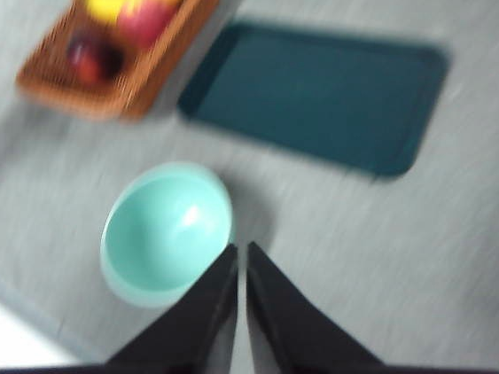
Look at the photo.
(1) Suppose the bowl at (168,225) moved straight down the image without any sideways drift. Would it end up in the left half of the frame?
Solution: yes
(2) Someone sees this photo directly on a screen. Which half, left or right, should they look at to find the part of the bowl at (168,225)?
Solution: left
(3) Which edge of the photo, left or right, is the dark green tray at (348,101) nearer to?
Solution: right
